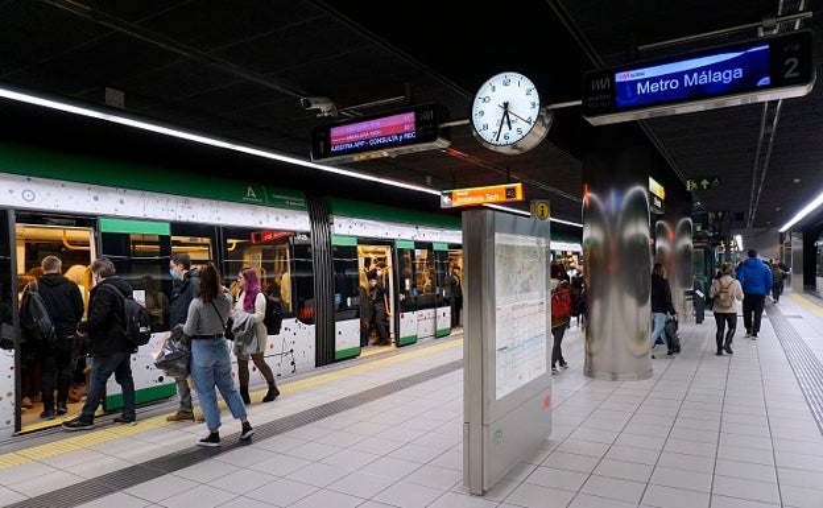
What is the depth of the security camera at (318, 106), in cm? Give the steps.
Edges: (300, 105), (336, 106)
Actual size ≈ 34.6 cm
Size in pixels = √((336 - 300)² + (106 - 105)²) = 36 px
Focal length ≈ 520 px
Distance from the camera = focal length · actual size / size in pixels = 520 · 34.6 / 36 = 499.8 cm
